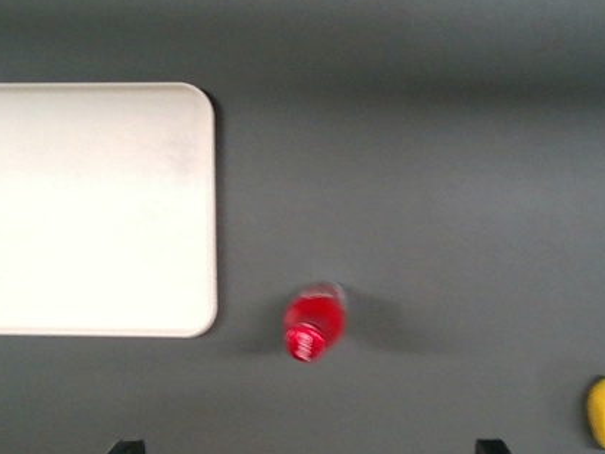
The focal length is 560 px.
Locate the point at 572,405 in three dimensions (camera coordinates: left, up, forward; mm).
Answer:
(-292, -193, 573)

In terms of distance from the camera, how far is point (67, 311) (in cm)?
61.6

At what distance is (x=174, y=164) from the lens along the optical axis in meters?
0.602

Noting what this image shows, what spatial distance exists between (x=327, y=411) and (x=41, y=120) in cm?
43.5

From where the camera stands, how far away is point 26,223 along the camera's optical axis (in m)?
0.618

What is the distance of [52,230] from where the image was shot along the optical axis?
0.615 metres

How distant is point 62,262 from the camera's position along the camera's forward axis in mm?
615

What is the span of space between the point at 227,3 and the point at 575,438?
0.592m

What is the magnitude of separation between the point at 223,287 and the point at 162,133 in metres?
0.173

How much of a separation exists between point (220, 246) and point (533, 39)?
1.275 ft

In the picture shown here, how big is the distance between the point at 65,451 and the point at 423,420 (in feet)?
1.305

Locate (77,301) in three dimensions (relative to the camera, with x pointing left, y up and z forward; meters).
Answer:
(0.242, -0.081, 0.615)

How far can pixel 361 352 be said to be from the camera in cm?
59.1

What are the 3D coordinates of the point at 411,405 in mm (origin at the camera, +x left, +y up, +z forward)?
(-119, -194, 588)

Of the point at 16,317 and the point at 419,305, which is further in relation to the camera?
the point at 16,317

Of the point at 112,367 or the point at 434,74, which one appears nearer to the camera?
the point at 434,74

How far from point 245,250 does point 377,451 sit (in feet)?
0.860

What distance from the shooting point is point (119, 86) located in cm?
60.1

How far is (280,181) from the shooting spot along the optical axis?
1.945 ft

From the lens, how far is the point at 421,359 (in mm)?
585

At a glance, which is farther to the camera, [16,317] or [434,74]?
[16,317]
